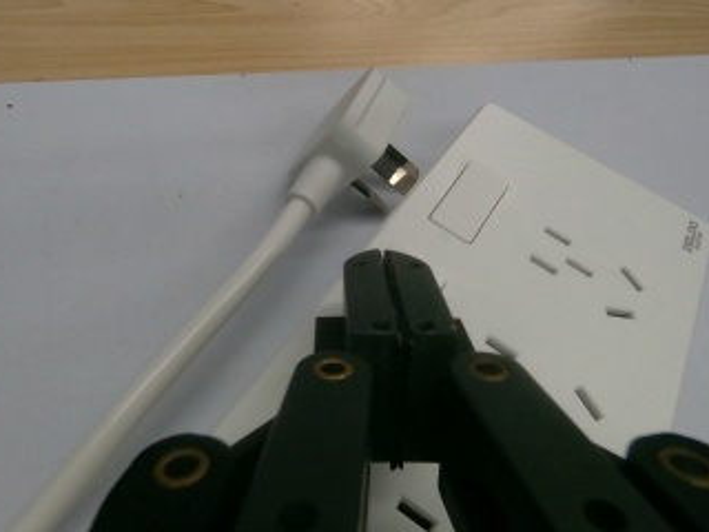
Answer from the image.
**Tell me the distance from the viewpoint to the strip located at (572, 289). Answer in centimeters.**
About 13.3 cm from the camera.

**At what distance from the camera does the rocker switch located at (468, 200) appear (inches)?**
Close to 5.6 in.

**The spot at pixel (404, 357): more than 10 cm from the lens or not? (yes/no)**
No

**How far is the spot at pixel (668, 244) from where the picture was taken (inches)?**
Maybe 5.9 in.

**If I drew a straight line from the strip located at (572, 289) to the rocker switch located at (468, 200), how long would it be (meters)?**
approx 0.037 m

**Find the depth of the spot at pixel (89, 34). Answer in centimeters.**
Estimated at 21.9 cm.

